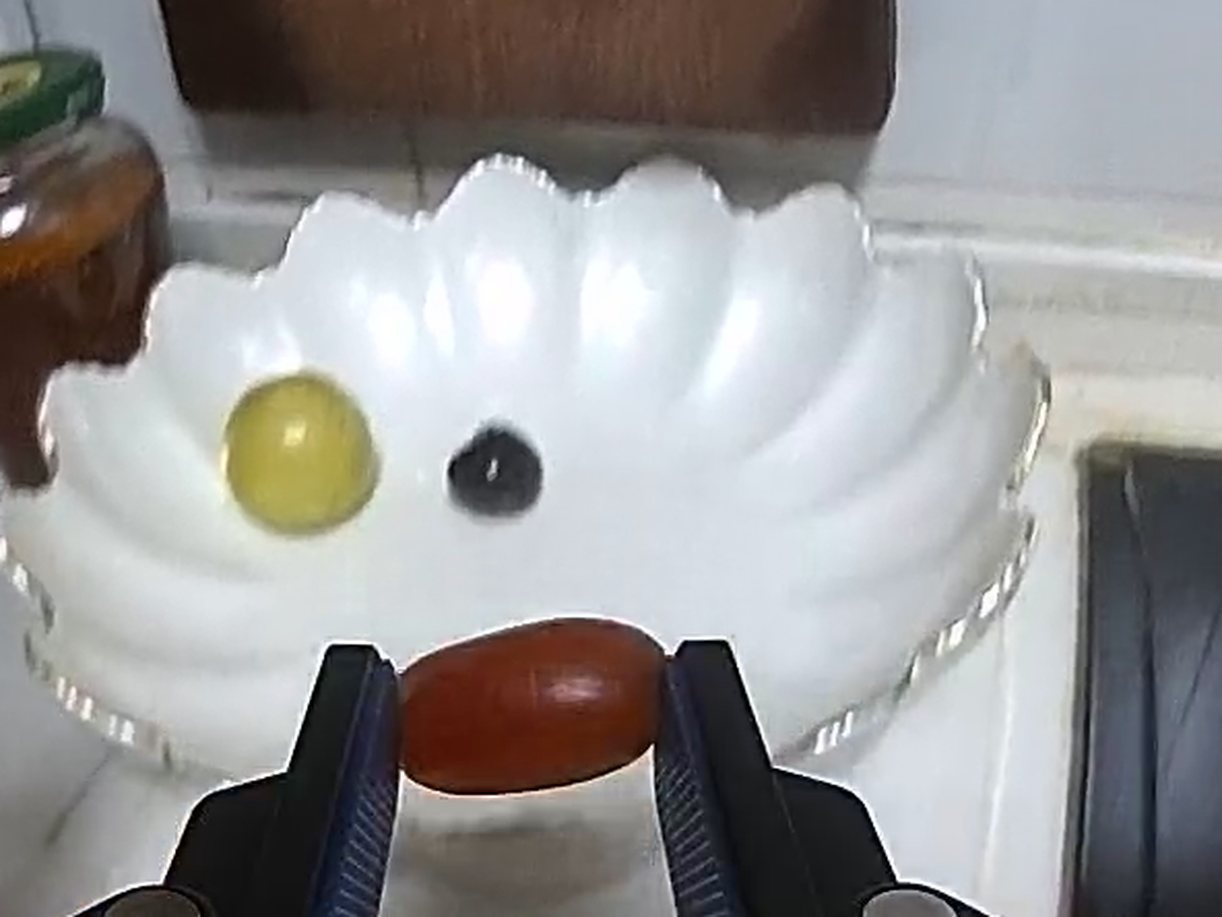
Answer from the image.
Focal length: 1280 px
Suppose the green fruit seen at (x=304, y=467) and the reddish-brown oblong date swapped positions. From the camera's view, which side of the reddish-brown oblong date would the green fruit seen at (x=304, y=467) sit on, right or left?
right

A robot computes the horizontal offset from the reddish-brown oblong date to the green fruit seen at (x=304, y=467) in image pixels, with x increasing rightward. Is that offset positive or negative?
negative

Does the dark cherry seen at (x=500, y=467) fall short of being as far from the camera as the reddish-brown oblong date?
no

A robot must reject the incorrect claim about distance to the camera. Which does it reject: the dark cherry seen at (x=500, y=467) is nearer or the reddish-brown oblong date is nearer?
the dark cherry is nearer

